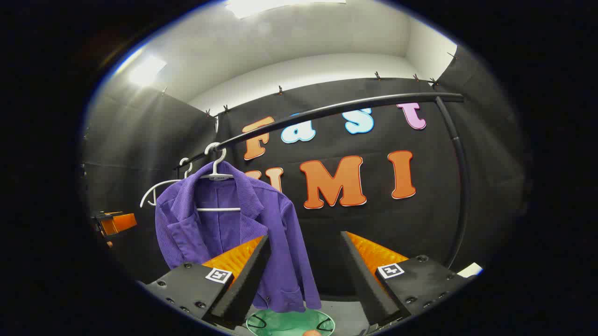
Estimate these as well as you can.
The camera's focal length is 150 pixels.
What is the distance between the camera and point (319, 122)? 97.0 cm
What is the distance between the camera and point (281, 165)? 101.4 cm
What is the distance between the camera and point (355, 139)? 87.0 cm
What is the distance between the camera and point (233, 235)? 35.3 cm
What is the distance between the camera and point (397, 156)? 75.8 cm
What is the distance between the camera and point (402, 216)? 69.8 cm
